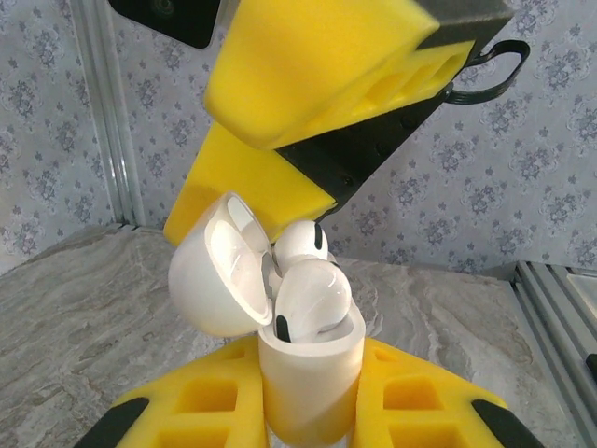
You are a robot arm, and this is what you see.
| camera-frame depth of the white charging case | 6.3 cm |
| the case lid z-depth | 6.0 cm |
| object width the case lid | 1.8 cm |
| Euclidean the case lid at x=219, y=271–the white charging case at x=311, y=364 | 2.3 cm |
